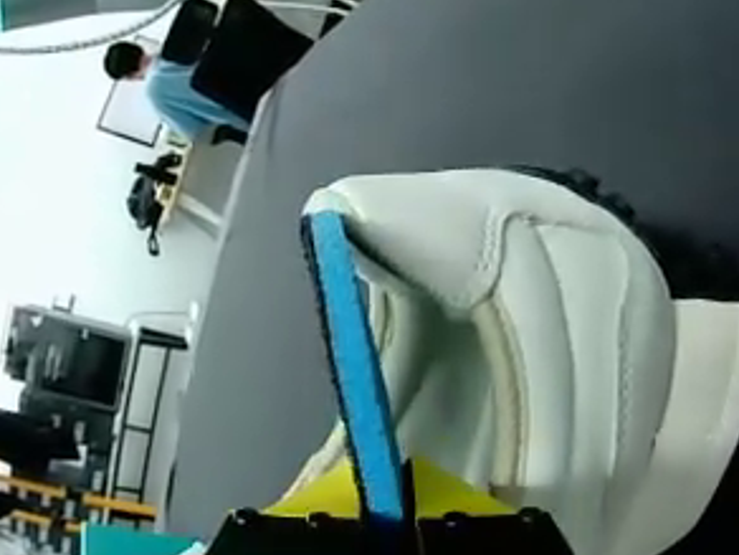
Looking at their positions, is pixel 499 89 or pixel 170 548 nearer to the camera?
pixel 499 89

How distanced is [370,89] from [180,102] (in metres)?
1.879

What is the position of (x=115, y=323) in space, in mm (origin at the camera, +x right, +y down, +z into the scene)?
(-1402, 260, 2712)

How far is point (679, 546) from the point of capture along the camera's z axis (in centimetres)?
12.7

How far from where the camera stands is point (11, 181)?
8.023ft

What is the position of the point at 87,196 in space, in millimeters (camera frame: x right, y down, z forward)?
(-1564, -432, 2645)

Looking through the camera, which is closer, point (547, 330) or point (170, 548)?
point (547, 330)

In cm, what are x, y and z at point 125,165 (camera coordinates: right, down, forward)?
(-137.4, -61.1, 273.6)

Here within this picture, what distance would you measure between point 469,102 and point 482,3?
82 millimetres

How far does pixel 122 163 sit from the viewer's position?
8.950 ft

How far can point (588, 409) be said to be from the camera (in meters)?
0.106

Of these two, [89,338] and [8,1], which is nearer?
[8,1]

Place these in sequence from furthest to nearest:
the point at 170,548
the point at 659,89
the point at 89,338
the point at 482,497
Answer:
the point at 89,338 > the point at 170,548 > the point at 659,89 > the point at 482,497

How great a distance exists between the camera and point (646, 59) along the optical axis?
0.612 ft

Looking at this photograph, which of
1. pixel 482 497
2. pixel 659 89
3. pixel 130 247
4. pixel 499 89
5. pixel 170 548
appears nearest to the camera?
pixel 482 497

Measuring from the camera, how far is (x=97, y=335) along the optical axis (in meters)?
2.329

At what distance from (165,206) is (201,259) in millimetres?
583

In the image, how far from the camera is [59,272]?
2.577 metres

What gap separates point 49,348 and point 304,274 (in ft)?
7.678

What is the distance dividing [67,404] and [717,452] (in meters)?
2.690

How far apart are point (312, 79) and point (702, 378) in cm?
60.2

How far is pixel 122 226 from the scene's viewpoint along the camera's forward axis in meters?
2.736

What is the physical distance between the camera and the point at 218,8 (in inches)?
70.11
